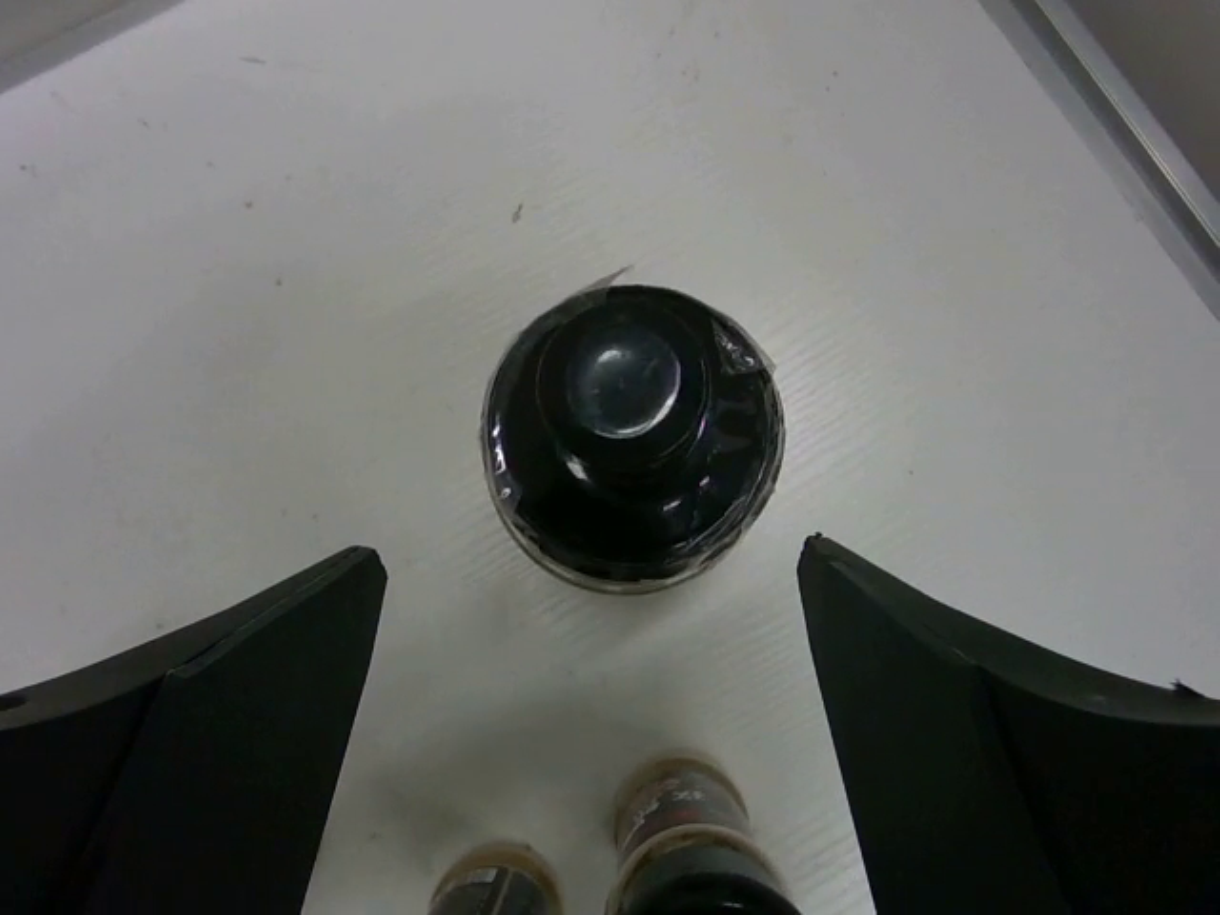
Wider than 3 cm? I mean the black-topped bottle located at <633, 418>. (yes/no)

Yes

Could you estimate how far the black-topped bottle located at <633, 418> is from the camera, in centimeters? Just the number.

12.4

